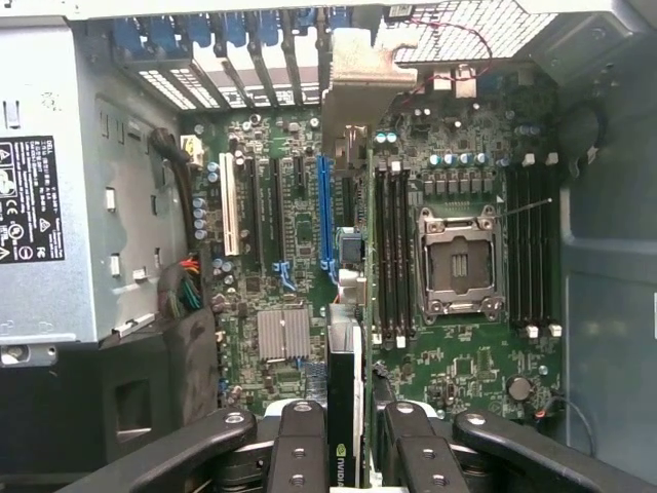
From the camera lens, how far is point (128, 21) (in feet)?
0.74

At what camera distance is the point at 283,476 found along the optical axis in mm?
75

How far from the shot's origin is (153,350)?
23.5 centimetres

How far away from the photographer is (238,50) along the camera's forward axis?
24.1cm

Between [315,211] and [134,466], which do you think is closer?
[134,466]

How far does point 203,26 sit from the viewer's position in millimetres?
228

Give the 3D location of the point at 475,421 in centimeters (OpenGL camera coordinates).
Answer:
(3.6, -4.2, -9.9)

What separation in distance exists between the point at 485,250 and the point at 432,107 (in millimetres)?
132

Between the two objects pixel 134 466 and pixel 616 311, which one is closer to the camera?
pixel 134 466

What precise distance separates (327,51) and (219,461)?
22.9 cm

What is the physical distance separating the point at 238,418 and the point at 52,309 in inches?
6.53

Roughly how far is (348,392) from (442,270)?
252 mm

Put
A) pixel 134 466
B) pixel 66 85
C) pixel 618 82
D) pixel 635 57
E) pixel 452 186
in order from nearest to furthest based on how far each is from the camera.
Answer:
pixel 134 466 → pixel 66 85 → pixel 635 57 → pixel 618 82 → pixel 452 186

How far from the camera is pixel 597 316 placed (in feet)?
1.03

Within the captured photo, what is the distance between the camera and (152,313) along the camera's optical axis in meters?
0.28

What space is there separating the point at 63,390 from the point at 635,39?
14.63 inches

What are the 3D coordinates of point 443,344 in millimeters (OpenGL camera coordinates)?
(104, -83, -361)

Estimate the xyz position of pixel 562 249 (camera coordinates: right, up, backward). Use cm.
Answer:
(20.8, 0.2, -35.6)

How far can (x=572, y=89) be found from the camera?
313 mm

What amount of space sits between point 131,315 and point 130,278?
23mm

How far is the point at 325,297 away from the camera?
0.36 metres

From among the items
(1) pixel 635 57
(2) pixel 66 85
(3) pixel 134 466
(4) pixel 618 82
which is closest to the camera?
(3) pixel 134 466

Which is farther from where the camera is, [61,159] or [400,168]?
[400,168]
